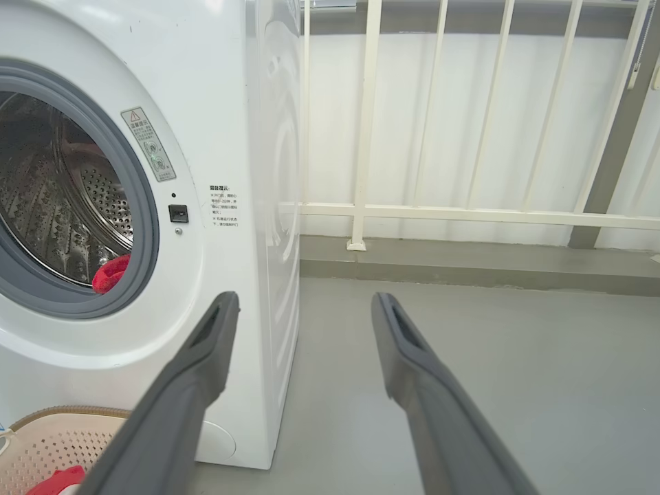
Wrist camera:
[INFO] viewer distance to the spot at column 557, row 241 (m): 1.48
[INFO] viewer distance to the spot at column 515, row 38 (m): 1.19
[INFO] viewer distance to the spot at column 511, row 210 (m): 1.36
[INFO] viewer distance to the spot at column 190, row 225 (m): 0.40
